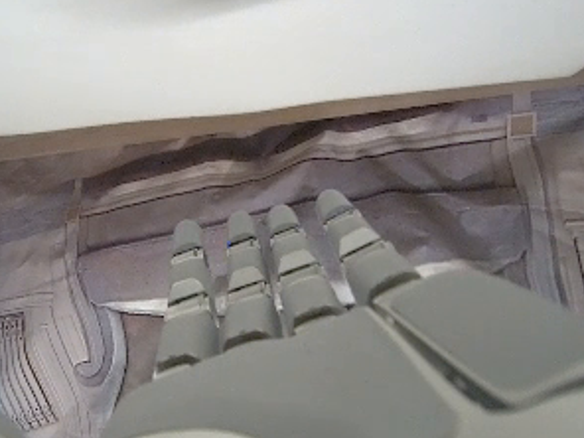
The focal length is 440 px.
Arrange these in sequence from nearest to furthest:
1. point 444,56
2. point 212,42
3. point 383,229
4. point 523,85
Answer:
1. point 212,42
2. point 444,56
3. point 523,85
4. point 383,229

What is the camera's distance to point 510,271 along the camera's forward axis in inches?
19.33

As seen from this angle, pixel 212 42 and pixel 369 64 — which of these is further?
pixel 369 64

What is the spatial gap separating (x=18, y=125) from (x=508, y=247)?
528 mm

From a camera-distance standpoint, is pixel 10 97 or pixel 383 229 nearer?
pixel 10 97

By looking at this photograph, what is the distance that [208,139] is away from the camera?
23.62 inches

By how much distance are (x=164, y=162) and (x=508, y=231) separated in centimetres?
41.1

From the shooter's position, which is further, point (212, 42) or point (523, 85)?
point (523, 85)

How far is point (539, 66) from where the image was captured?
39.4cm

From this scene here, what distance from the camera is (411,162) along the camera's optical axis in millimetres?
547

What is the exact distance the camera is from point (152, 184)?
58.6cm

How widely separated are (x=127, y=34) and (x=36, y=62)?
85mm

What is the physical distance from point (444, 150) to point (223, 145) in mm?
265

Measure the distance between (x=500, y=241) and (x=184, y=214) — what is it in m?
0.356

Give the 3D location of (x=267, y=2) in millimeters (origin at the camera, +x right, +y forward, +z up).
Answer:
(-17, 260, 113)

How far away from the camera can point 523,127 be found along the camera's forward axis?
52.3cm

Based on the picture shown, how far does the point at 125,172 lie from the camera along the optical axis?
0.604 m

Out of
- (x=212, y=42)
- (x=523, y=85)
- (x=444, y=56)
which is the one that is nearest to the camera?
(x=212, y=42)

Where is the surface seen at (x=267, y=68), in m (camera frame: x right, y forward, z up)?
(-0.023, 0.349, 0.107)

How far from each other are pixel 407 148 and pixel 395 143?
15mm

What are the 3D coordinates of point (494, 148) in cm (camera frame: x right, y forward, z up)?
(20.4, 52.3, 6.6)

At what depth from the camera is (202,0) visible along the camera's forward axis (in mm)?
250

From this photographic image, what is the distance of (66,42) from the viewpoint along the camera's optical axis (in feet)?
0.916
